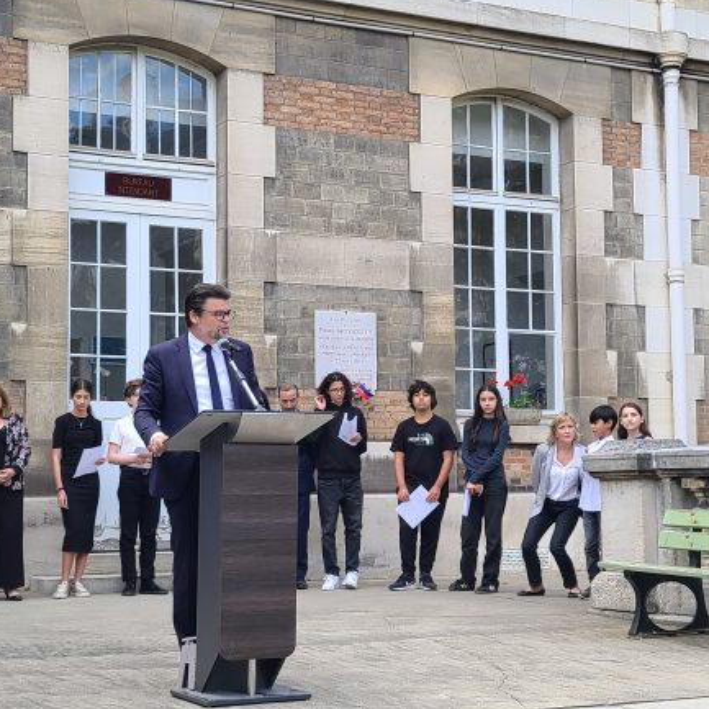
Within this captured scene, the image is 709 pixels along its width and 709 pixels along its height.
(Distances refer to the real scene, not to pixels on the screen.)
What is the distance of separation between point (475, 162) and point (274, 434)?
933 cm

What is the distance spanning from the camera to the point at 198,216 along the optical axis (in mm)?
13876

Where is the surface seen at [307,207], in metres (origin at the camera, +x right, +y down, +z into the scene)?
(-0.44, -1.35, 13.94)

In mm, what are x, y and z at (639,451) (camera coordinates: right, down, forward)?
(1878, 637, 10015)

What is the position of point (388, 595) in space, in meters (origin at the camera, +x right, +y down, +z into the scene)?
(0.27, 1.88, 11.86)

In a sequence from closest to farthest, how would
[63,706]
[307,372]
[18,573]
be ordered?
[63,706], [18,573], [307,372]

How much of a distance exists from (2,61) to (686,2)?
7.45 metres

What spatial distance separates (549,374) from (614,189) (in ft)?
6.68

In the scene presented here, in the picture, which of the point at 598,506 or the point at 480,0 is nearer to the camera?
the point at 598,506

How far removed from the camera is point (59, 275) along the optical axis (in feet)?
41.8

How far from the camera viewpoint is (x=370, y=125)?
1437 centimetres

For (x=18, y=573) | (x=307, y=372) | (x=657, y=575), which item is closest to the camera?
(x=657, y=575)

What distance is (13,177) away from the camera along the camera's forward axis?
41.6 ft

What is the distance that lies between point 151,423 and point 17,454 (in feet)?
17.6

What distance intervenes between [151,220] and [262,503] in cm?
765

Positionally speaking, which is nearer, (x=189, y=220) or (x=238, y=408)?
(x=238, y=408)

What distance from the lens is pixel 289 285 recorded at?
45.1 ft

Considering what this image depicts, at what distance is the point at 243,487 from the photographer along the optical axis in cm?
636

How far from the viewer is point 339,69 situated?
46.9 ft

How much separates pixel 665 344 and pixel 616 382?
0.73 m

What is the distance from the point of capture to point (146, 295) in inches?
537

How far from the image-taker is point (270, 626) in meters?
6.37
